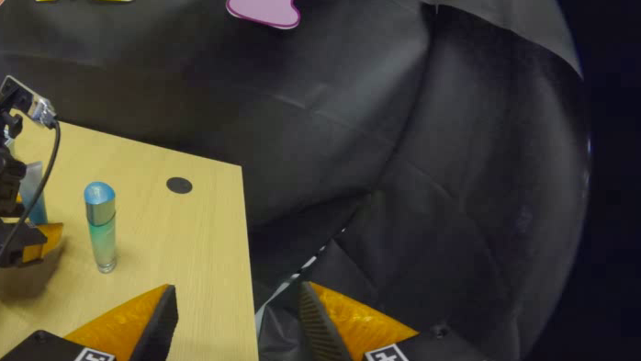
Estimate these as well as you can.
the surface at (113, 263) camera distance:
35.2 centimetres
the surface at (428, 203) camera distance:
79.7 centimetres
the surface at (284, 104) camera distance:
74.4 centimetres
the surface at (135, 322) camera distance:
8.6 centimetres
